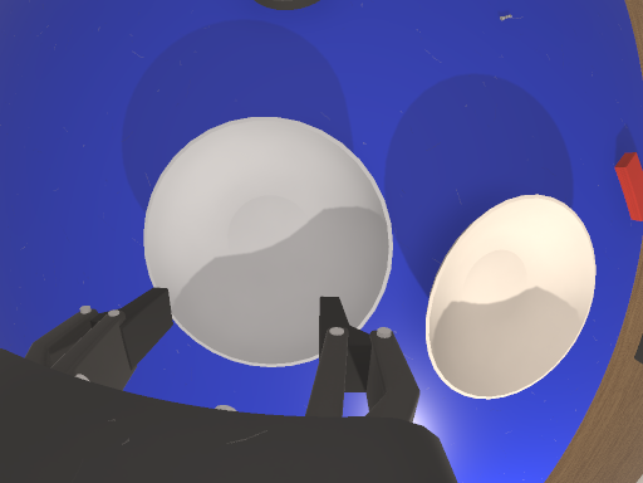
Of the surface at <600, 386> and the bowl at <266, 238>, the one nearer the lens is the bowl at <266, 238>.
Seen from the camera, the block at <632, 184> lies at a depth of two hundred thirty-seven millimetres.
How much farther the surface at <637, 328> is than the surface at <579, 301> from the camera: nine hundred twenty-five millimetres.
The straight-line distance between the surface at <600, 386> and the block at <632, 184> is one thousand nine hundred sixty-two millimetres.
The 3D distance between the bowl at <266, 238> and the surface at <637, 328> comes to two thousand two hundred ninety-six millimetres.
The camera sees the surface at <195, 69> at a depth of two hundred forty-one millimetres.
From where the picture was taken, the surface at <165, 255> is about two hundred thirty-seven millimetres away.
